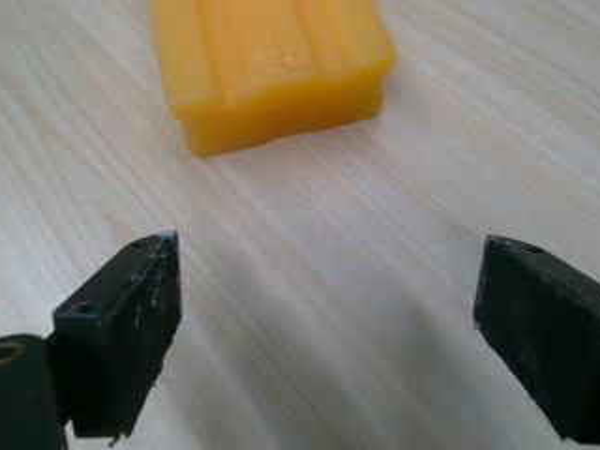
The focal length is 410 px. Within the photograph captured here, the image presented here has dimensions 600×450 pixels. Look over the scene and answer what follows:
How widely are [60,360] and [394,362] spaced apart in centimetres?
8.8

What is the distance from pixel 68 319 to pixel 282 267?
0.247 ft

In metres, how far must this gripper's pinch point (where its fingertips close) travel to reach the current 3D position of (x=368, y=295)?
0.025

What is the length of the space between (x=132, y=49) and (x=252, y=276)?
10.9 centimetres

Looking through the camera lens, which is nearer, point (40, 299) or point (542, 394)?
point (542, 394)

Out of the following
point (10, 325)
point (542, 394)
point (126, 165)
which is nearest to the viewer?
point (542, 394)

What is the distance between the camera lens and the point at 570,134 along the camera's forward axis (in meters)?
0.147

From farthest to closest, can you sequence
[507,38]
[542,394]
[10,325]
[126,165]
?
[507,38] > [126,165] > [10,325] > [542,394]

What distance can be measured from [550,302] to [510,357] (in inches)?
0.69

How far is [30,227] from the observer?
0.135 meters

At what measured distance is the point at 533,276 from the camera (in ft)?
0.254

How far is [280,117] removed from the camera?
133mm

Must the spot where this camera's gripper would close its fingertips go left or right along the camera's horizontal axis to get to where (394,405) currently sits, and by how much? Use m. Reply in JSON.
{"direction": "right", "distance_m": 0.021}

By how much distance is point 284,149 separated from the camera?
14.5 cm

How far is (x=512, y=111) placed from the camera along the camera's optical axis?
0.151 meters

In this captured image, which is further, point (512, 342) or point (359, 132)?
point (359, 132)

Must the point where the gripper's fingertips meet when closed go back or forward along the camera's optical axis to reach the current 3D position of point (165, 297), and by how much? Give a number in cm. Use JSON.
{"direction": "back", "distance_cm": 2.9}

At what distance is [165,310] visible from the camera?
0.084 meters

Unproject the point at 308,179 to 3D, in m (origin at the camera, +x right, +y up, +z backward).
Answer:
(0.003, 0.016, -0.141)

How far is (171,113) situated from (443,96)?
99 mm

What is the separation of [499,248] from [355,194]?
5.9 cm

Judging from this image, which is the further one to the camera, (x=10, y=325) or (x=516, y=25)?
(x=516, y=25)

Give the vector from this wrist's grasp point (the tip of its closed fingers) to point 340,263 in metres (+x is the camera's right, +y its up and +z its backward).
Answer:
(0.007, -0.006, -0.017)

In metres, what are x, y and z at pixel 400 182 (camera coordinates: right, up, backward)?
(0.034, 0.014, -0.140)

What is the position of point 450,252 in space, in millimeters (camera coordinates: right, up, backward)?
(48, -9, -131)

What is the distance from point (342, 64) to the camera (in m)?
0.123

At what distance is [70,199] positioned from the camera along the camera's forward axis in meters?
0.139
